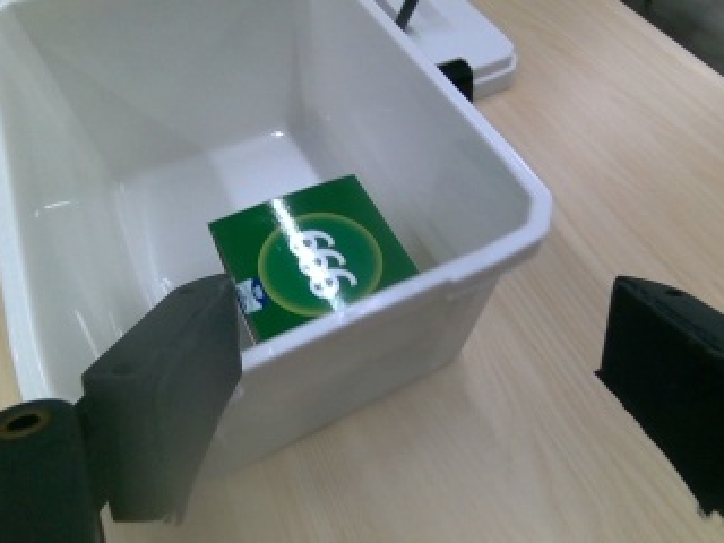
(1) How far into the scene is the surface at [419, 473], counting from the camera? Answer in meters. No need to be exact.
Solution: 0.25 m.
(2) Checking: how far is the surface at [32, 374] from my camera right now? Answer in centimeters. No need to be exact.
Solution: 13 cm.
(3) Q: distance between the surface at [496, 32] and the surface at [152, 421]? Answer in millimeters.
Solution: 427 mm.
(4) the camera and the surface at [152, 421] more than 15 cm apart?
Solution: Nope.
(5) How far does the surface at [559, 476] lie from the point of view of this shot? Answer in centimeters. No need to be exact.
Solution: 25 cm.
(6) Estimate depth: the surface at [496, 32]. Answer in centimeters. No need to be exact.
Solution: 41 cm.
